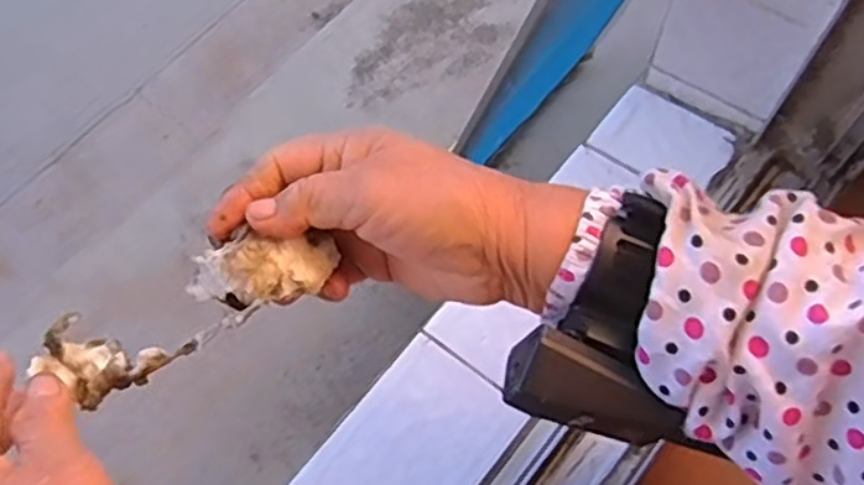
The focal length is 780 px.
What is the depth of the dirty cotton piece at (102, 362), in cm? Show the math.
Edges: (52, 325), (189, 354)
Real size ≈ 6.7 cm
Size in the image = √((189 - 52)² + (354 - 325)²) = 140 px
Distance = focal length × real size / size in the image = 780 × 6.7 / 140 = 37.3 cm
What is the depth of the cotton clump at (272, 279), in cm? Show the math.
Edges: (187, 291), (332, 237)
Real size ≈ 6.9 cm
Size in the image = √((332 - 187)² + (291 - 237)²) = 155 px
Distance = focal length × real size / size in the image = 780 × 6.9 / 155 = 34.7 cm
